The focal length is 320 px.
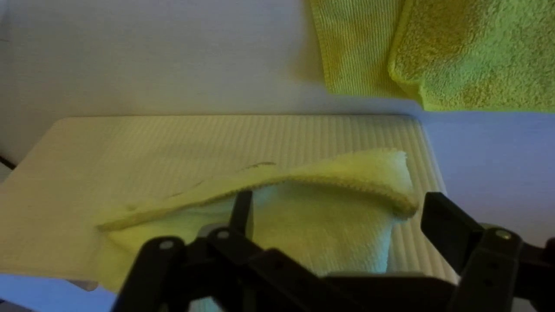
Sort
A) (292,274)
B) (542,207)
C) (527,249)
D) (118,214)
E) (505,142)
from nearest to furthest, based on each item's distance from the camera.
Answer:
(292,274) < (527,249) < (118,214) < (505,142) < (542,207)

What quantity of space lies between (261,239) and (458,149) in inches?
8.75

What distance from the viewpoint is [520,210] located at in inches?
14.05

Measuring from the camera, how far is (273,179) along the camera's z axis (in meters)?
0.160

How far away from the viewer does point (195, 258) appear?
0.111m

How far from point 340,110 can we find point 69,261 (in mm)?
230

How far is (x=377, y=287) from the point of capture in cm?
9.1

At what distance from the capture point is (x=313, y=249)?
6.45 inches

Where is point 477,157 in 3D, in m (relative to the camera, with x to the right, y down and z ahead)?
(0.187, 0.000, 0.301)

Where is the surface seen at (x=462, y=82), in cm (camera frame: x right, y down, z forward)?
(12.8, -5.3, 22.1)

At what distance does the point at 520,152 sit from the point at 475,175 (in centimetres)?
4.4

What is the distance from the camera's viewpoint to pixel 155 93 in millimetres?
288

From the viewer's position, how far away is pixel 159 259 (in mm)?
100

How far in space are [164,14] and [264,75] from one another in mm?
84

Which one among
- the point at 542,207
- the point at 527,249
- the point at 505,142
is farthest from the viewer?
the point at 542,207

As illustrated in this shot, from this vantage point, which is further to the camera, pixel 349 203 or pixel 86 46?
pixel 86 46

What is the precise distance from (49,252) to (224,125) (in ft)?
0.519

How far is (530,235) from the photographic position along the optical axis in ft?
1.287

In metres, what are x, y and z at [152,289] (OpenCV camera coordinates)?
(-0.035, 0.036, 0.087)

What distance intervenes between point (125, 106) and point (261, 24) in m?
0.164

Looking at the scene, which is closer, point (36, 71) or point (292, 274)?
point (292, 274)

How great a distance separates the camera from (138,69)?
0.882ft

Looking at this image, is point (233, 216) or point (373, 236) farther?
point (373, 236)
